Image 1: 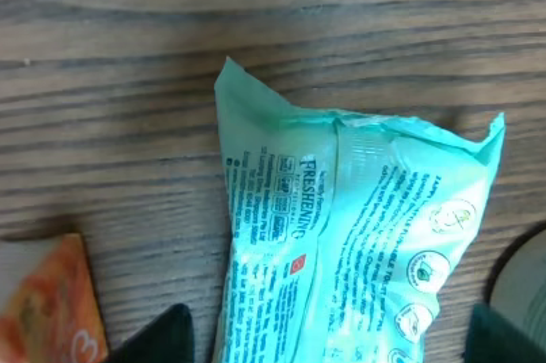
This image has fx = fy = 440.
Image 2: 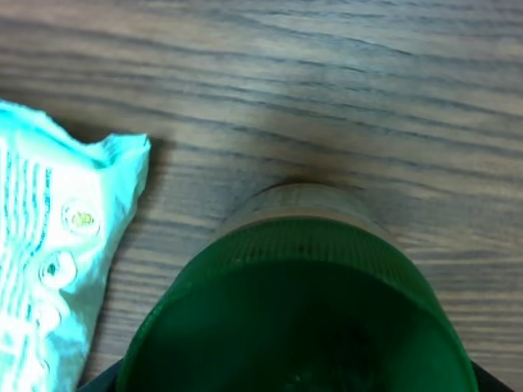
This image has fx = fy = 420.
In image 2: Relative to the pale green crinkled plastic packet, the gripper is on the right.
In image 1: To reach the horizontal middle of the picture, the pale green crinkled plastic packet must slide left.
